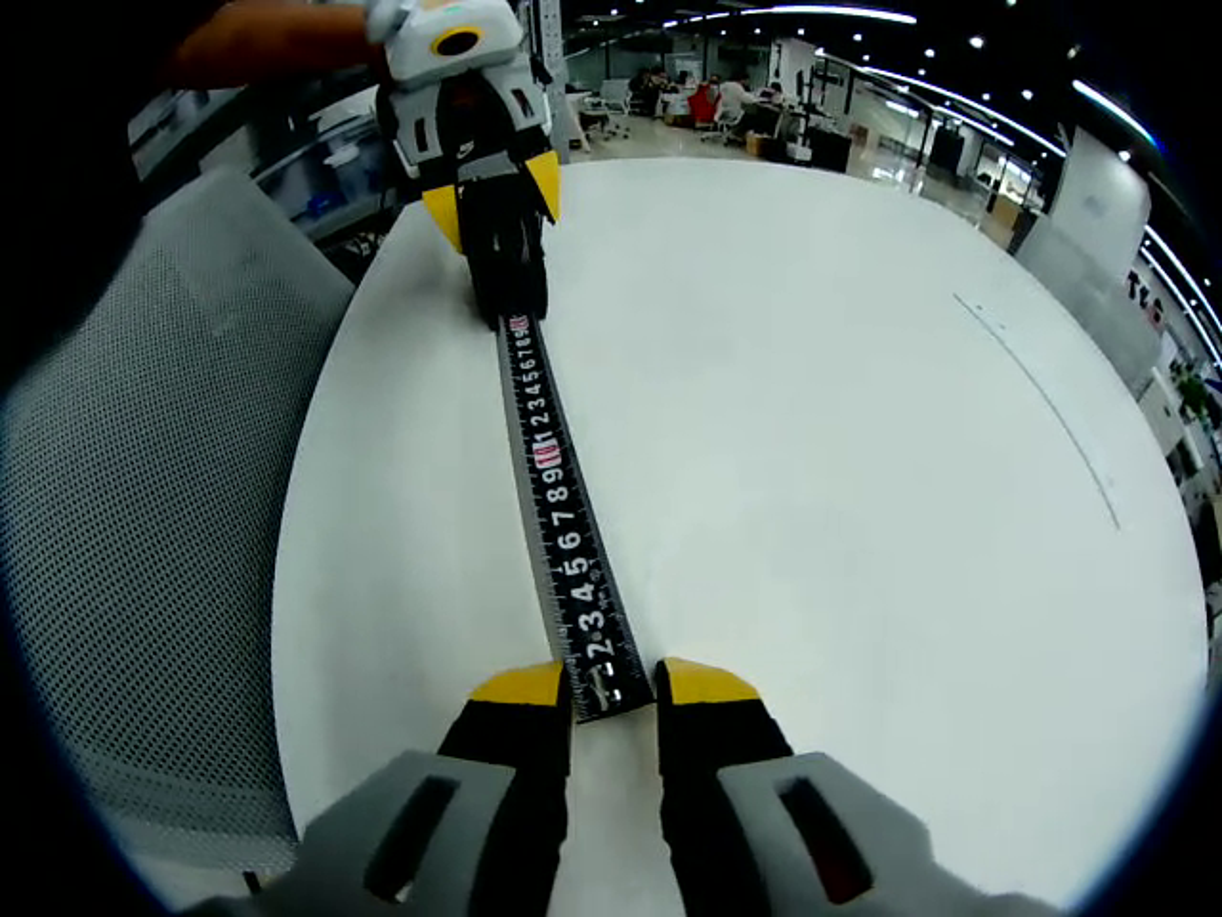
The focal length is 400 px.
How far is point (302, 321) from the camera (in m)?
0.241
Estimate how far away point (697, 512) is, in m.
0.160
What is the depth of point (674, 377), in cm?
20.2
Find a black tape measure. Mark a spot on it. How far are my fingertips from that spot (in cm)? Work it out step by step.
Where the fingertips would meet: at (628, 657), depth ≈ 12.5 cm
Black tape measure: at (579, 597), depth ≈ 12.8 cm
Ahead = object depth − fingertip depth = 12.8 − 12.5 = 0.3 cm
Right of the fingertips ≈ -1.6 cm
Down from the fingertips ≈ -2.1 cm
Straight-line distance = √(ahead² + right² + down²) = √(0.3² + (-1.6)² + (-2.1)²) = 2.7 cm
